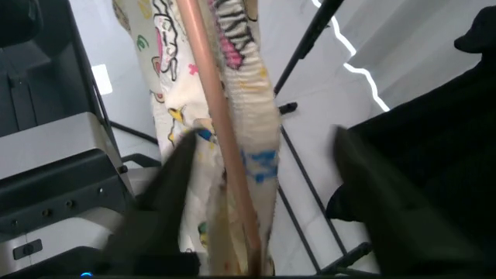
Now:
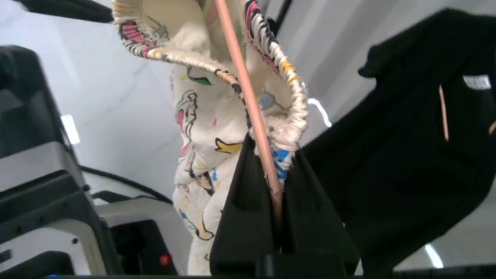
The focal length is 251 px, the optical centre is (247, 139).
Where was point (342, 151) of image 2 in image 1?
[418, 145]
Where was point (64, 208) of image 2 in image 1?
[99, 193]
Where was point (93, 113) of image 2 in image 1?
[126, 67]
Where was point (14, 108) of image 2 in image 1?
[41, 64]
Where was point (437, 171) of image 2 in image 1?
out of view
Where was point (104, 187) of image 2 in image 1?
[136, 147]
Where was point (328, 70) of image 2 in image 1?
[388, 37]
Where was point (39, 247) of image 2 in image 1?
[71, 241]
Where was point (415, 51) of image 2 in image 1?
out of view
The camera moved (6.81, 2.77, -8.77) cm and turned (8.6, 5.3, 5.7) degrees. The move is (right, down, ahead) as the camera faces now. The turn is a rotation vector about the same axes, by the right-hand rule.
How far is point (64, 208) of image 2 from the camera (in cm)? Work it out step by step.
Match in image 1: (99, 193)
Lens distortion: small
With the camera's turn undone = (99, 193) rotated by (-8.6, -5.3, -5.7) degrees = (66, 257)
Parallax in y = 257 - 208 = 49 px
Pixels from centre = 257 - 139 = 118 px
Depth = (focal length × move down - pixels from centre × move ahead) / parallax = (251 × 2.77 - 118 × (-8.77)) / 49 = (695.27 - (-1034.86)) / 49 = 1730.13 / 49 = 35.3 cm
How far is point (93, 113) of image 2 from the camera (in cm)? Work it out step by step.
Match in image 1: (126, 67)
Lens distortion: small
With the camera's turn undone = (126, 67) rotated by (-8.6, -5.3, -5.7) degrees = (95, 117)
Parallax in y = 117 - 113 = 4 px, too small to triangulate
Estimated depth ≈ 118.7 cm
